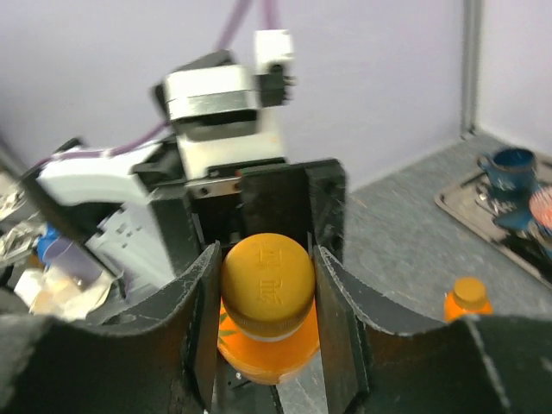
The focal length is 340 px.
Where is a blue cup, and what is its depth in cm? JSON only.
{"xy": [511, 168], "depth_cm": 66.0}
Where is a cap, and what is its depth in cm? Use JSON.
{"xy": [267, 282], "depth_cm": 13.3}
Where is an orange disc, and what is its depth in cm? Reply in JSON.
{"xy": [265, 362], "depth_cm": 15.7}
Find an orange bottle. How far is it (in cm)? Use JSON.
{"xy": [468, 297], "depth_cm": 44.5}
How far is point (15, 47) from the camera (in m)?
0.57
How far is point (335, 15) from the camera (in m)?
0.69
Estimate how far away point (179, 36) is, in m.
0.63
